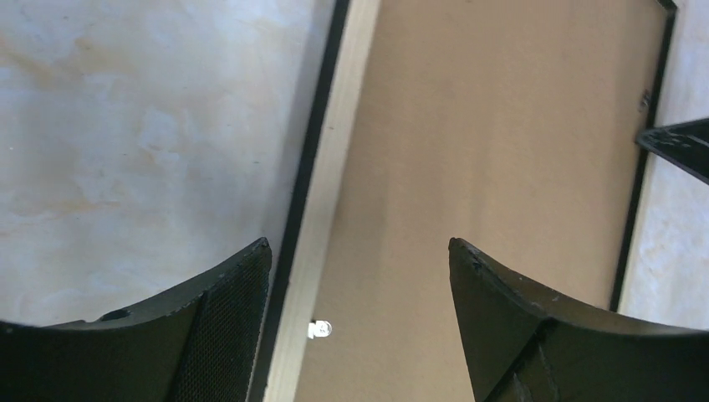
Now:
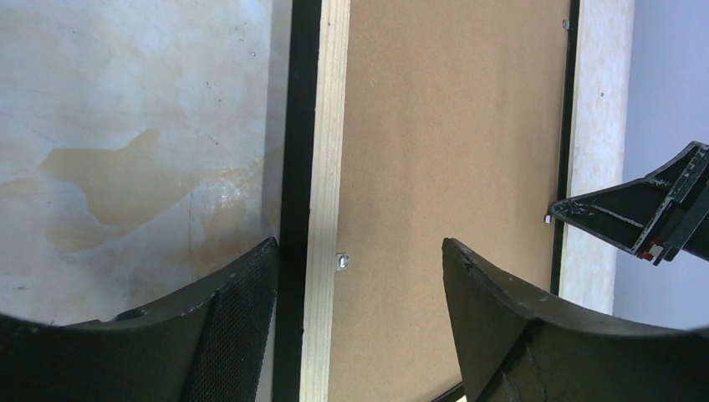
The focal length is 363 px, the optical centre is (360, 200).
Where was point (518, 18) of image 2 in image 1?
[580, 109]
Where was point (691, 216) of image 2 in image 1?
out of view
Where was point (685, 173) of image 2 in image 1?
out of view
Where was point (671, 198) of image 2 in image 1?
out of view
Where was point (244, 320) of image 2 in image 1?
on the gripper
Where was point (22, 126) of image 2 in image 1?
[143, 277]
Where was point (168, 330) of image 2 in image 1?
on the gripper
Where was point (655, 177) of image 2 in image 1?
out of view
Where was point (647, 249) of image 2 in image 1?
out of view
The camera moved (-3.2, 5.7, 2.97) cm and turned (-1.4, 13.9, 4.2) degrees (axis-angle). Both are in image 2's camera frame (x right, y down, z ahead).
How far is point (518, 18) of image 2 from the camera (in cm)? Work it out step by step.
Match in image 1: (580, 109)
Lens distortion: small
Corrected for the turn = (580, 109) rotated by (1.4, -13.9, -4.2) degrees = (468, 98)
Disparity in y = 98 - 18 = 80 px
Pixels from centre = 98 - 200 = -102 px
Depth = (focal length * move down - pixels from centre * move ahead) / disparity = (363 * 5.7 - (-102) * 2.97) / 80 = (2069.1 - (-302.94)) / 80 = 2372.04 / 80 = 29.7 cm
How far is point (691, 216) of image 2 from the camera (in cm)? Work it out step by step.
Match in image 1: out of view, so can't triangulate
Depth: about 27.8 cm
